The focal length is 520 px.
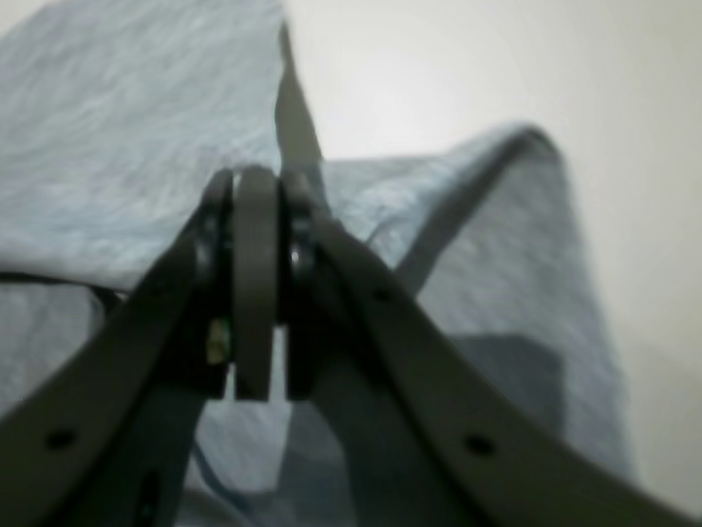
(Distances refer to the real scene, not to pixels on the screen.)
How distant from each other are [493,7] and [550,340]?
0.106 meters

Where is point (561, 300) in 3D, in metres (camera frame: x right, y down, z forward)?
(0.064, 0.011, 0.174)

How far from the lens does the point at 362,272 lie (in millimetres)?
90

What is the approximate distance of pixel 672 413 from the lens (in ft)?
0.567

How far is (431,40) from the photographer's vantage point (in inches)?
6.93

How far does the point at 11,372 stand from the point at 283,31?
161 mm

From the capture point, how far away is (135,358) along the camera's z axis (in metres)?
0.067

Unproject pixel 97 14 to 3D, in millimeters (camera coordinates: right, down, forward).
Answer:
(-91, -90, 174)

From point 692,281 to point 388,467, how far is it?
0.460 ft

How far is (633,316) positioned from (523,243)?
3.8cm

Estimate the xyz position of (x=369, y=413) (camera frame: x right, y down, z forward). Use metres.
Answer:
(0.002, 0.021, 0.075)

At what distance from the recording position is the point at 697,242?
0.560 ft

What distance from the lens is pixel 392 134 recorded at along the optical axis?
0.581ft

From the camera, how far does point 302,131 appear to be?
0.581 feet

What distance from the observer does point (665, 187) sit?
17.1cm

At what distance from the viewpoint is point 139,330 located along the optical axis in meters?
0.072

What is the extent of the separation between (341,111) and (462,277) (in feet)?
0.222

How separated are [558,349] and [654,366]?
0.028 metres
